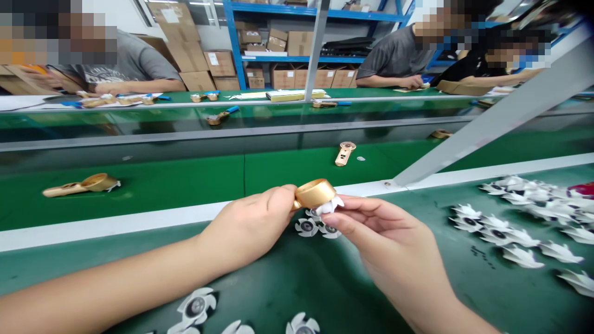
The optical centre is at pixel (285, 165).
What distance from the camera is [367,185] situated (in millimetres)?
318

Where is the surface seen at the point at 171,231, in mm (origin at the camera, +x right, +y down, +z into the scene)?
(-174, 134, 220)

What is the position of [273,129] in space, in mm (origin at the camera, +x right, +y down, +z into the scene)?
(-68, -301, 908)

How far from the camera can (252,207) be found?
0.490 ft

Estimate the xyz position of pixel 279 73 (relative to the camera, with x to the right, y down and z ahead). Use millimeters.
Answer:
(-66, -1512, 1781)

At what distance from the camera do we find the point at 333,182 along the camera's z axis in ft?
1.132

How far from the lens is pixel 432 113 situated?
5.464 ft

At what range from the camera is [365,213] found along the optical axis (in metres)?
0.171

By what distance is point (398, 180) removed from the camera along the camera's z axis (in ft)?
1.036

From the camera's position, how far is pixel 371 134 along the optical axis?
1.562 metres

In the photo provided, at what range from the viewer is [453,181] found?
336 mm

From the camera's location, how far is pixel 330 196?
0.147m
